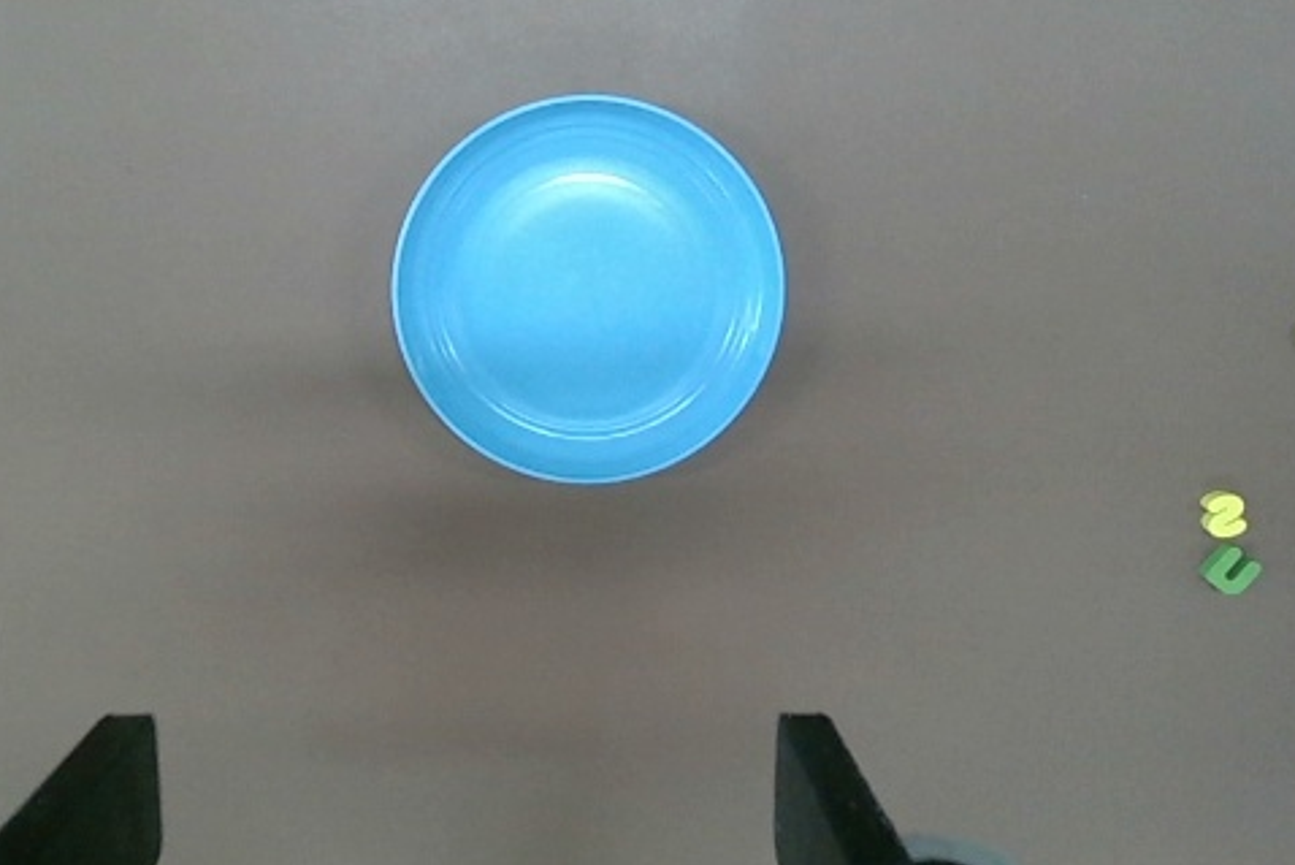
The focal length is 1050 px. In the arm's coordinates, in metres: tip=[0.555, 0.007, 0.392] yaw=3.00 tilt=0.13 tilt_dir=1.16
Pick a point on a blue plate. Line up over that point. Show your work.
Blue plate: at (591, 288)
Where the gripper would land: (543, 299)
Offset right in the image ≈ 0.025 m
Offset up in the image ≈ 0.006 m
Image right, in the arm's axes = (cos(yaw), sin(yaw)) = (cos(3.00), sin(3.00)) = (-0.990, 0.141)
Image up, in the arm's axes = (-sin(yaw), cos(yaw)) = (-0.141, -0.990)
Move = offset right * image right + offset up * image up = 0.025 * (-0.990, 0.141) + 0.006 * (-0.141, -0.990) = (-0.026, -0.002) m
Target = tip + move = (0.555, 0.007) + (-0.026, -0.002) = (0.529, 0.005) m
Length of the move = sqrt((-0.026)^2 + (-0.002)^2) = 0.026 m
Lined up before the move (within 0.02 m)? 0.026 >= 0.02, so no
